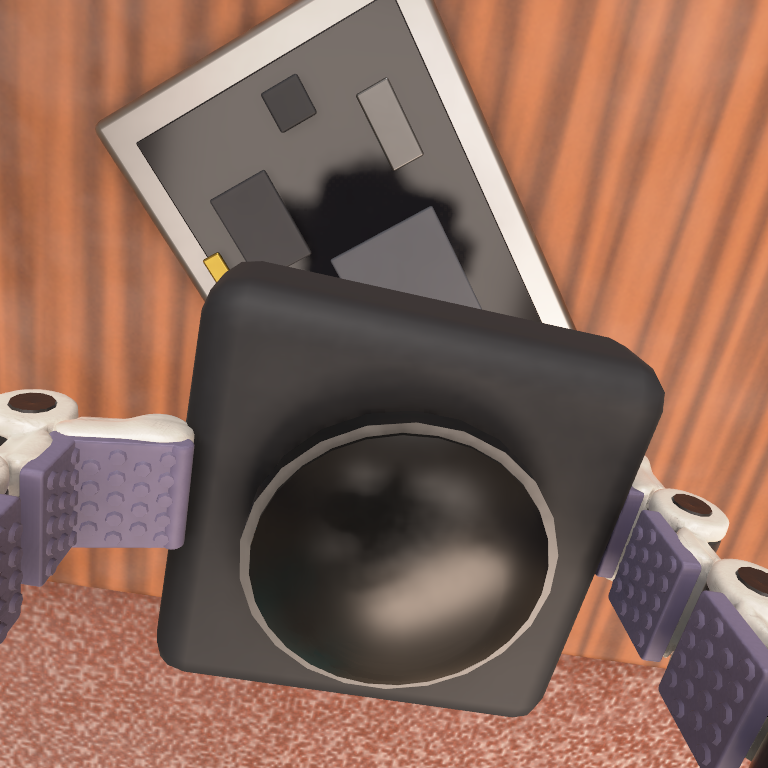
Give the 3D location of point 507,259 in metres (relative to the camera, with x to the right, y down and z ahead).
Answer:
(0.052, -0.053, 0.279)

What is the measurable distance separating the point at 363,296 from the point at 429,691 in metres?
0.088

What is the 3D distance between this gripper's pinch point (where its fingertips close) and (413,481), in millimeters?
38

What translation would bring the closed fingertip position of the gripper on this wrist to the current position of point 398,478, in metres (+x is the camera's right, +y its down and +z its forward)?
(0.004, -0.002, -0.037)

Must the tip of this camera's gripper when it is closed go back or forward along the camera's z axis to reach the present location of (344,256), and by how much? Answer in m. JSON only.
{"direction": "forward", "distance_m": 0.127}

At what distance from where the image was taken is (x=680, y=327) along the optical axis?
0.989 ft

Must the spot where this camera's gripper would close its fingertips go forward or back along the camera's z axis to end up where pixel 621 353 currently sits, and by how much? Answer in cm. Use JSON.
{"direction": "back", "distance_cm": 2.0}

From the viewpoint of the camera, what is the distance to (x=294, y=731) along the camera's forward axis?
0.406 m

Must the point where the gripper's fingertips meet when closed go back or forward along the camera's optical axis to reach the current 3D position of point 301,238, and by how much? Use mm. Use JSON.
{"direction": "forward", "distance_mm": 122}

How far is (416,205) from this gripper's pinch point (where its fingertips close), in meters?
0.152

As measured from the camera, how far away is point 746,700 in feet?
0.306

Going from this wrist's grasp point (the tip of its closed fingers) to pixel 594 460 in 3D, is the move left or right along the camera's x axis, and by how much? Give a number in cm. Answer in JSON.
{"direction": "right", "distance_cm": 4.2}

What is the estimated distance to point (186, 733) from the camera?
0.405 metres

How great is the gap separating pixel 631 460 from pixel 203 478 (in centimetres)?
8.2

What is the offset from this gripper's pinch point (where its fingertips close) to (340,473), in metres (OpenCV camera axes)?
(-0.006, -0.002, -0.037)

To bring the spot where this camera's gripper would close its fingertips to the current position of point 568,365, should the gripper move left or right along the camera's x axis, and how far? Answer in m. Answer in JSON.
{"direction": "right", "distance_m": 0.035}

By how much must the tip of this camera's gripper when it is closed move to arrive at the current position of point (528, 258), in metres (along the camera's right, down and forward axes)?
(0.063, -0.071, 0.132)

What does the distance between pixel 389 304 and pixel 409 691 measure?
0.280 ft

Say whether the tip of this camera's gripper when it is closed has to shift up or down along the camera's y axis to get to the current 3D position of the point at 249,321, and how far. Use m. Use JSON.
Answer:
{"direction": "up", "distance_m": 0.028}

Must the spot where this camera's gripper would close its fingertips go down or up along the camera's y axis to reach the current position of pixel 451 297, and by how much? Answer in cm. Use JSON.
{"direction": "up", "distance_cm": 5.5}
